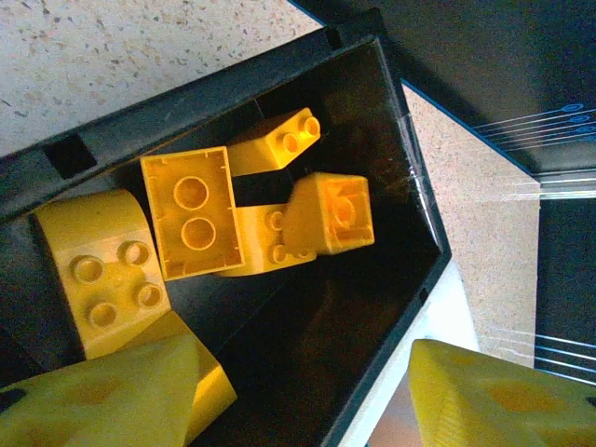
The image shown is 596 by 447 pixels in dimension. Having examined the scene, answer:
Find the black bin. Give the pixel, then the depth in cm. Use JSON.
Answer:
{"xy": [214, 93], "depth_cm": 8.9}

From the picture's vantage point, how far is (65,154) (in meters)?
0.07

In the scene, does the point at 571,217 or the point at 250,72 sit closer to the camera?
the point at 250,72

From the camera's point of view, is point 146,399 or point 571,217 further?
point 571,217

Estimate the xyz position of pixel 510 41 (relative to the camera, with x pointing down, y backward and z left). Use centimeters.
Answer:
(-13.0, -25.7, -15.3)

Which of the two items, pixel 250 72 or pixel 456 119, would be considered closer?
pixel 250 72

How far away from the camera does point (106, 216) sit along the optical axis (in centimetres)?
12.7

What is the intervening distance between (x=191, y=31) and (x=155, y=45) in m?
0.02

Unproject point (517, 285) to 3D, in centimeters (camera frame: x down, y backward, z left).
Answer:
(8.9, -51.2, -31.2)

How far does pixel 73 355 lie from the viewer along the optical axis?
13.4cm

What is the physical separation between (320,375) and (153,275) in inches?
2.98

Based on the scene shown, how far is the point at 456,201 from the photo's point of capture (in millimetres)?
372

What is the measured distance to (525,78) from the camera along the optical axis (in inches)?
12.08

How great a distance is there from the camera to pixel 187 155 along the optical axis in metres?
0.14

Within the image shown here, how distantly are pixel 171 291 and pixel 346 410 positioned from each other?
8.9 centimetres

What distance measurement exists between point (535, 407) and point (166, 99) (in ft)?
0.32

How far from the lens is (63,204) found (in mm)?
124

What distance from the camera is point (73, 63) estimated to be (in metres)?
0.14
